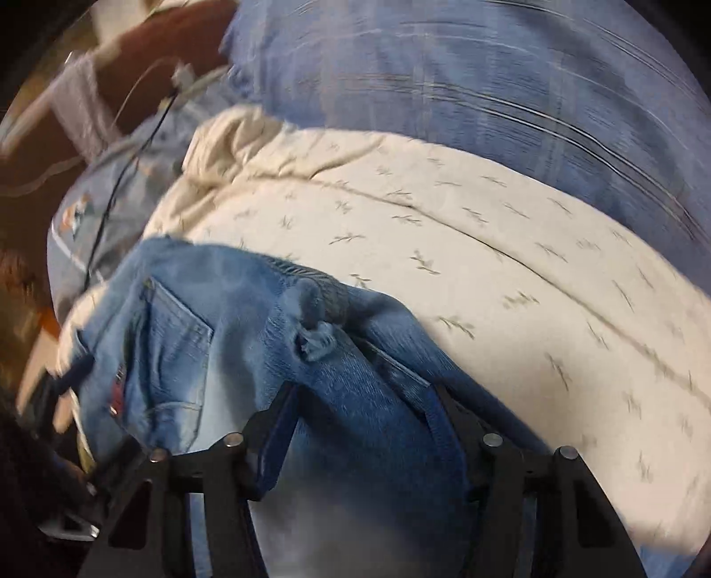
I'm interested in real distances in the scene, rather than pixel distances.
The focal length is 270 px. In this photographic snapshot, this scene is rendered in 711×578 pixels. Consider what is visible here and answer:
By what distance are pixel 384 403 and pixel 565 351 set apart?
0.138 m

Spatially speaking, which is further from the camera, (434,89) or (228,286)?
(434,89)

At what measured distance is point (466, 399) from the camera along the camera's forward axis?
0.129m

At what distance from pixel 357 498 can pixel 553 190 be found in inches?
12.68

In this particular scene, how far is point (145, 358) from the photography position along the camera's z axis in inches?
5.81

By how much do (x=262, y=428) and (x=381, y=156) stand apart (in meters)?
0.316

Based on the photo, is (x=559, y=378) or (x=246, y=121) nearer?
(x=559, y=378)

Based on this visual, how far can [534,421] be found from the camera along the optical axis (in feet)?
0.434

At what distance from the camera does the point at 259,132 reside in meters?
0.318

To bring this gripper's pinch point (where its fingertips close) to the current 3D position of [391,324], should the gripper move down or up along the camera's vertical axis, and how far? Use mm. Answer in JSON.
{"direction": "up", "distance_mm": 30}

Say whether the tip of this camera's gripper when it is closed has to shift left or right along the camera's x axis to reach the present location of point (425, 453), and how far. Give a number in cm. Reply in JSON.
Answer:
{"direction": "right", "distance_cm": 2.6}

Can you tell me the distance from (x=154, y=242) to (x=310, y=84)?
1.057 feet

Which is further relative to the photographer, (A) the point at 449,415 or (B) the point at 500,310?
(B) the point at 500,310

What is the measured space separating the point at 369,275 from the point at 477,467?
0.166 m

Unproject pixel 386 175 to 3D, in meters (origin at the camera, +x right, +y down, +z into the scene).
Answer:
(0.029, -0.151, 0.273)

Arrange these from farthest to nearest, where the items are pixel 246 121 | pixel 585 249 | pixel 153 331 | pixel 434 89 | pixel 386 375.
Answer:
pixel 246 121
pixel 434 89
pixel 585 249
pixel 153 331
pixel 386 375

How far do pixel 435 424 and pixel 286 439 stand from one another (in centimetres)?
5.6

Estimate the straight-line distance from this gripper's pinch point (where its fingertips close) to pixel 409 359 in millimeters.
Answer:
28

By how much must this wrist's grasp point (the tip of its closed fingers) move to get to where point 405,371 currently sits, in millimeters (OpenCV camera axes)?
(21, -7, 4)

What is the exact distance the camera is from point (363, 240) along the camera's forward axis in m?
0.232

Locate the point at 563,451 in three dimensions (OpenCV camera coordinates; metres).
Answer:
(0.065, 0.044, 0.061)

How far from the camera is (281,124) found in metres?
0.354

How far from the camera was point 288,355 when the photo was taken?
0.397 feet

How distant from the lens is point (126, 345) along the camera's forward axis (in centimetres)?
14.6

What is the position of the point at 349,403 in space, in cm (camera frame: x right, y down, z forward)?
(-0.5, 3.8, 11.1)

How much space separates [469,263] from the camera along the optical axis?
200mm

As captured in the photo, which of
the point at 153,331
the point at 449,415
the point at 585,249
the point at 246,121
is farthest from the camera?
the point at 246,121
